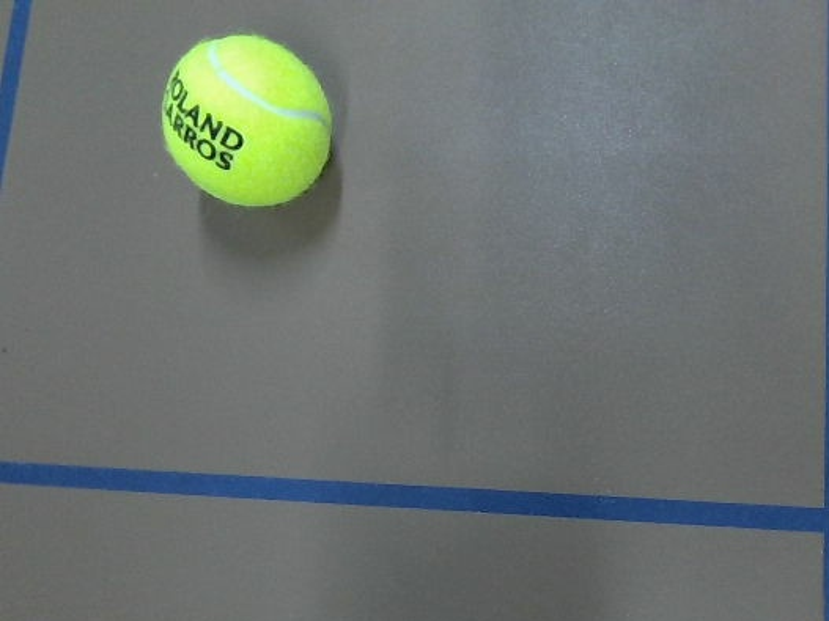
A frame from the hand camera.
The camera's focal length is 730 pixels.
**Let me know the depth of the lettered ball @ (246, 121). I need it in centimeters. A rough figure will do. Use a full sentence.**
The estimated depth of the lettered ball @ (246, 121) from the camera is 28 cm.

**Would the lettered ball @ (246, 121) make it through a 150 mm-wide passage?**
yes

